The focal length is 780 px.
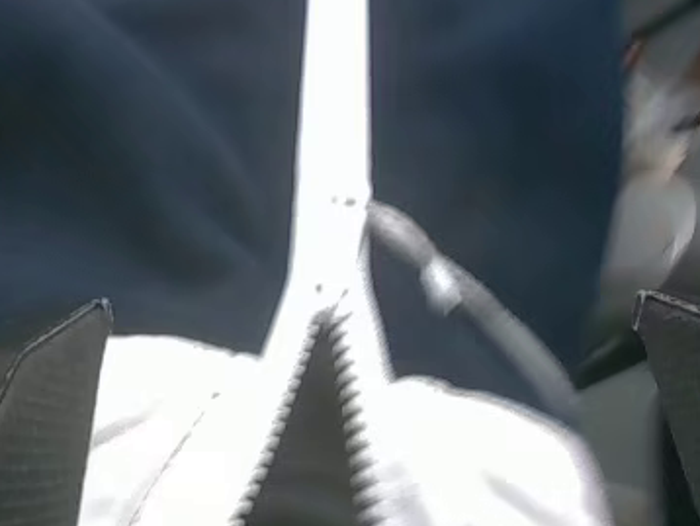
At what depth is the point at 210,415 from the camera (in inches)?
6.05

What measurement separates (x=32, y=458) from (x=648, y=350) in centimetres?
7.9

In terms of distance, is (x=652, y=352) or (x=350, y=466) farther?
(x=350, y=466)

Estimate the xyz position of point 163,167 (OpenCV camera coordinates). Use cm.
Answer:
(-4.2, -2.1, 17.0)

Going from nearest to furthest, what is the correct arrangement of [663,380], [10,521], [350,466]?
[10,521], [663,380], [350,466]

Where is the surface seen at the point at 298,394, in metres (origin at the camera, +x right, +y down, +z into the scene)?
(-0.011, 0.028, 0.163)

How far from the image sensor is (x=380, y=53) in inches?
8.97

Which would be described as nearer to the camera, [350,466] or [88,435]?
[88,435]

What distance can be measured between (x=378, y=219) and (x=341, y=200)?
11 mm

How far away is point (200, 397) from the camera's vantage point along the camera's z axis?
0.507 ft

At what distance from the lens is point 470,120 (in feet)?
0.770

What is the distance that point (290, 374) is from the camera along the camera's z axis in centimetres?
16.5

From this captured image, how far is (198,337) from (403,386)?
4.6 cm

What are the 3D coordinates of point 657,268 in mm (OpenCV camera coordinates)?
(164, 3, 427)

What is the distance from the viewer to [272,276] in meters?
0.180

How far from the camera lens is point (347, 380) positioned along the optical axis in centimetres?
16.5

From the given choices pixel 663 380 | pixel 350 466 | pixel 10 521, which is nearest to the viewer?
pixel 10 521

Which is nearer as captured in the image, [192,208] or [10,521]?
[10,521]

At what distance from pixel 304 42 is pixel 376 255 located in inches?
2.69

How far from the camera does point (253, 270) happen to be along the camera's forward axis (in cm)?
17.7

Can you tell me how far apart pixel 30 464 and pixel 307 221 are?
12.3cm

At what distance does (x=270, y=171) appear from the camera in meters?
0.193

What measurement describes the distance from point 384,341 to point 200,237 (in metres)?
0.049
